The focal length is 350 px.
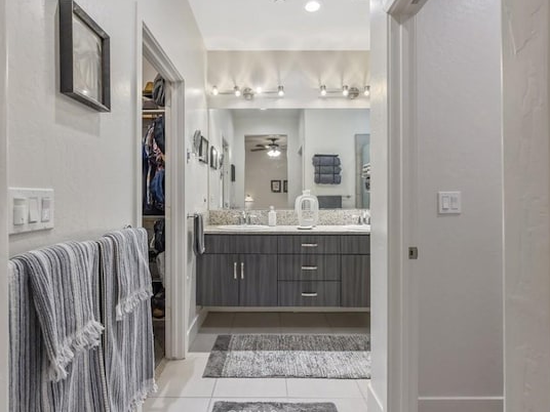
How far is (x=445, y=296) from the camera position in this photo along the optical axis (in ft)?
5.89

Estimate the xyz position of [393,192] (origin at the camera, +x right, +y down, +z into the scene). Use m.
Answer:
(0.51, -0.06, 1.54)

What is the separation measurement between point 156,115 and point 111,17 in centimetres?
140

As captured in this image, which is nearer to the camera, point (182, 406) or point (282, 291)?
point (182, 406)

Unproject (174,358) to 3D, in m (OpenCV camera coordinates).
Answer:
(-0.69, 1.05, 2.40)

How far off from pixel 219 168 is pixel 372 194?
79.8 inches

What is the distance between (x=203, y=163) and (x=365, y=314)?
2.08 meters

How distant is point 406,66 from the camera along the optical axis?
1527mm

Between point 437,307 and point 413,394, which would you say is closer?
point 413,394

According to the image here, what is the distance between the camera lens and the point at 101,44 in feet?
4.01

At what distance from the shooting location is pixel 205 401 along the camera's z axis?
6.33 ft

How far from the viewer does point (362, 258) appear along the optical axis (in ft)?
9.57

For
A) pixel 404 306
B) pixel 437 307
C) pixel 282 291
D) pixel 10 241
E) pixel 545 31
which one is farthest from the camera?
pixel 282 291

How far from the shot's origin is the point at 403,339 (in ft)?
5.00

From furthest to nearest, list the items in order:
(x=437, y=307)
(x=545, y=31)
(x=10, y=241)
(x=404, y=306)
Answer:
(x=437, y=307), (x=404, y=306), (x=10, y=241), (x=545, y=31)

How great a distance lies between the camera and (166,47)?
2064 mm

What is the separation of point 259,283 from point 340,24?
7.51 ft

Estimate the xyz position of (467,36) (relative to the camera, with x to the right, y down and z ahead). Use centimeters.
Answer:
(96, -85, 180)

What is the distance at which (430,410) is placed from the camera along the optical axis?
1.78 meters

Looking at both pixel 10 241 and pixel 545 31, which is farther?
pixel 10 241

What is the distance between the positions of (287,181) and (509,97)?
3009 mm

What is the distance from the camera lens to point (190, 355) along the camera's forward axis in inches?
97.9

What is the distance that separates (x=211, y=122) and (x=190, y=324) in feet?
6.25
